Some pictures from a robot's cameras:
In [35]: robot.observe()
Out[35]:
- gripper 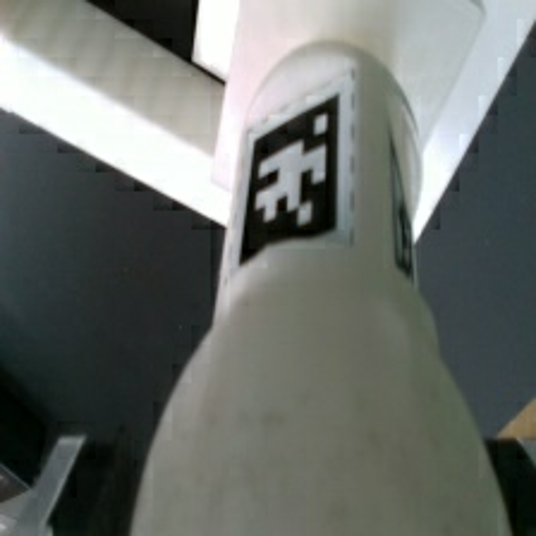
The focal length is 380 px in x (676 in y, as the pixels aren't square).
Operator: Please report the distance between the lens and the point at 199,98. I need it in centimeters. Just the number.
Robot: 15.8
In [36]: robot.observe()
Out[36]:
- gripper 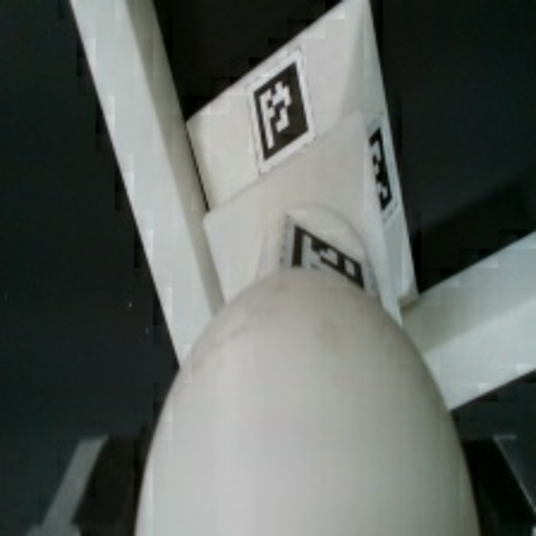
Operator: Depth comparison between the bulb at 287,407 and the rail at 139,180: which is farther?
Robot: rail
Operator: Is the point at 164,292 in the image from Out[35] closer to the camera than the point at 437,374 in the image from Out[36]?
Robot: No.
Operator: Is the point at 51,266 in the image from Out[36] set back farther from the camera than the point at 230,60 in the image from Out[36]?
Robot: Yes.
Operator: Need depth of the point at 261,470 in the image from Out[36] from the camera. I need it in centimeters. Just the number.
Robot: 5.9
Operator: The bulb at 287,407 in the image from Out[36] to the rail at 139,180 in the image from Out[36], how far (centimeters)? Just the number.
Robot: 11.7
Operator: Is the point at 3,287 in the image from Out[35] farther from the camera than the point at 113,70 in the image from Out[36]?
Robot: Yes.
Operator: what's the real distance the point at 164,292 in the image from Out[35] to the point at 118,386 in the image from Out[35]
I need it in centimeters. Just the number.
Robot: 8.2
